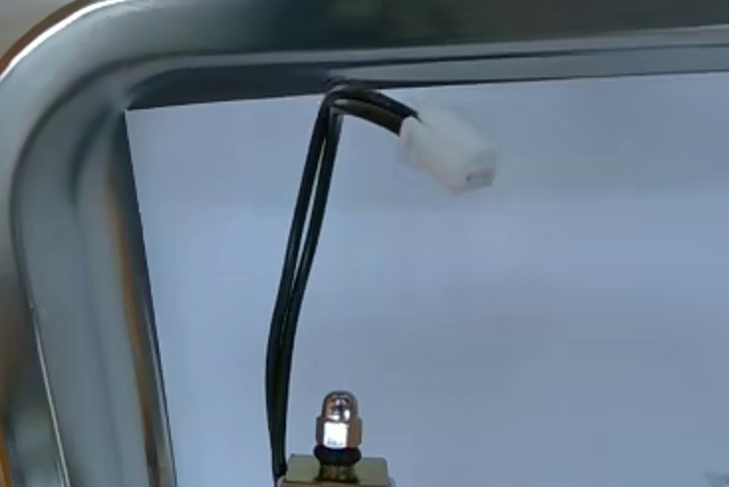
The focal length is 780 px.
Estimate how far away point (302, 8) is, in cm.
11.4
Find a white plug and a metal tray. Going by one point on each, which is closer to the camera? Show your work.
White plug: at (447, 148), depth ≈ 15.0 cm
Metal tray: at (42, 187), depth ≈ 12.6 cm
Compare the depths: 12.6 < 15.0
Answer: metal tray
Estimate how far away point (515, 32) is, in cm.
11.8
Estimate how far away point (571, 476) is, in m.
0.181
